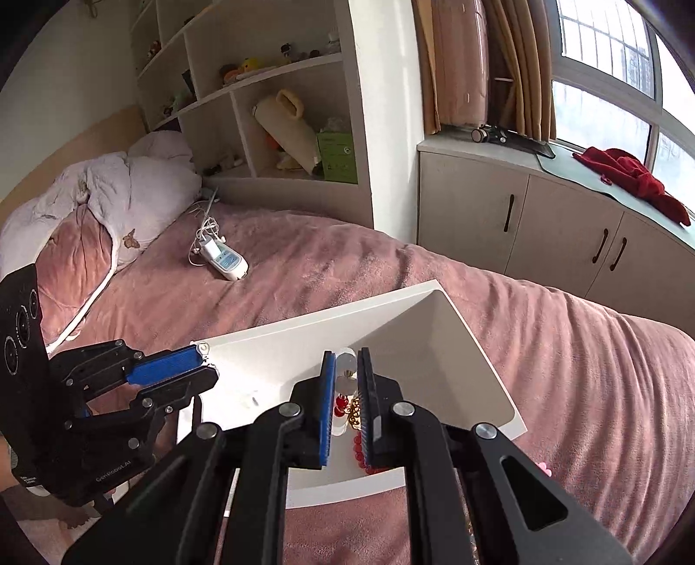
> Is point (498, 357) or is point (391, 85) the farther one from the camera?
point (391, 85)
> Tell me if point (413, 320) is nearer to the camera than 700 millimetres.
yes
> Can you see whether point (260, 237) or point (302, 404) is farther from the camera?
point (260, 237)
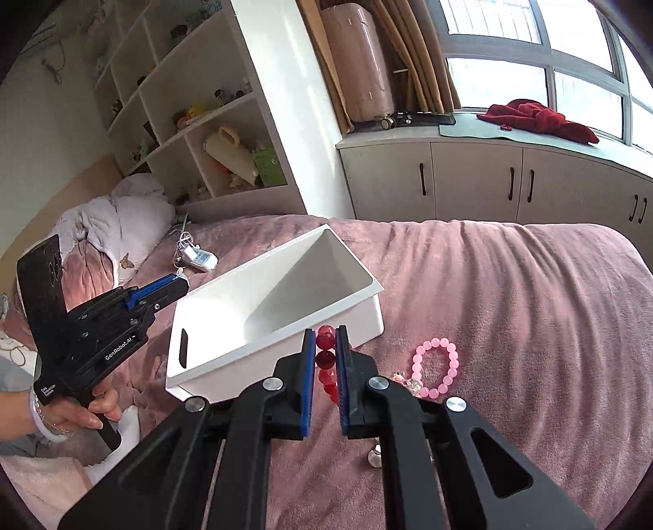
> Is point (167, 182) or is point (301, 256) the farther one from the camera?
point (167, 182)
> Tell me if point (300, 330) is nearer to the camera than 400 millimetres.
yes
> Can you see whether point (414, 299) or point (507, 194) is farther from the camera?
point (507, 194)
